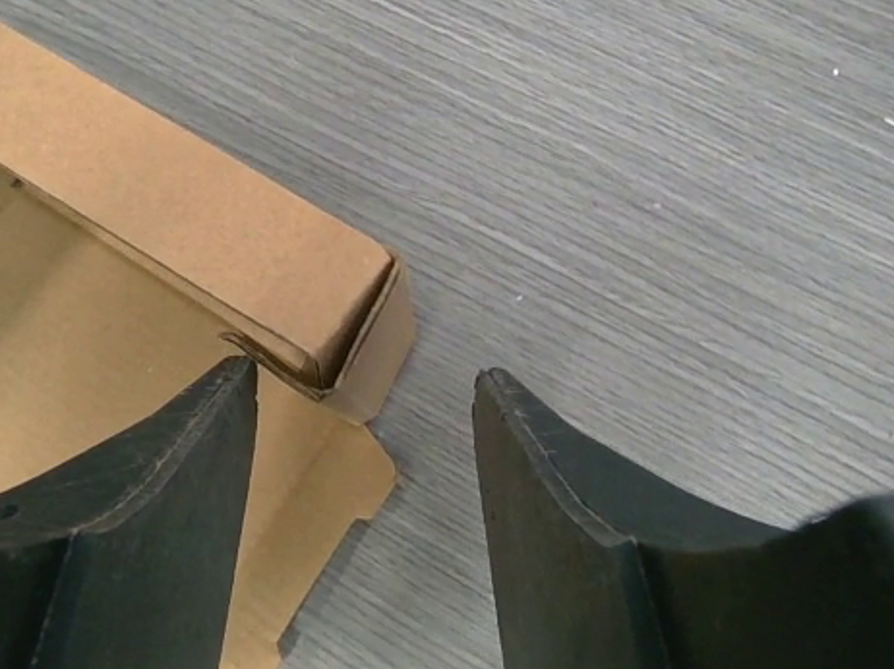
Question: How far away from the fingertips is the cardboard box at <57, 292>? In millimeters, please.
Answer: 118mm

